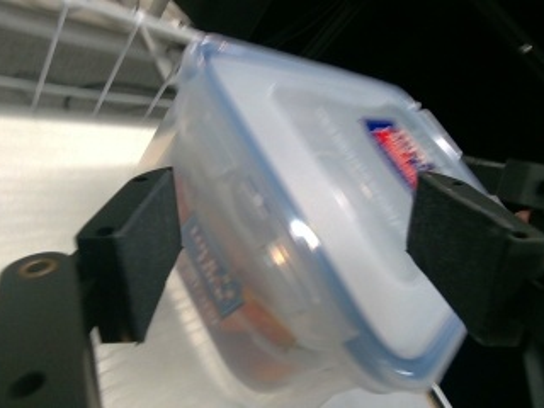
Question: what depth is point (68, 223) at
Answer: 0.335 m

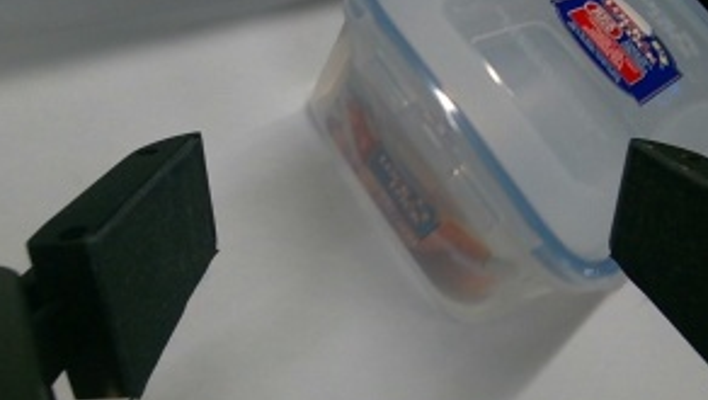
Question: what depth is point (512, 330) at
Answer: 0.204 m

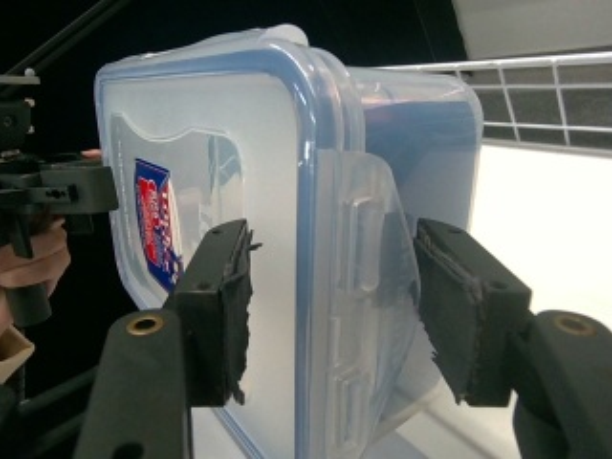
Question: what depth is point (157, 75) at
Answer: 0.174 m

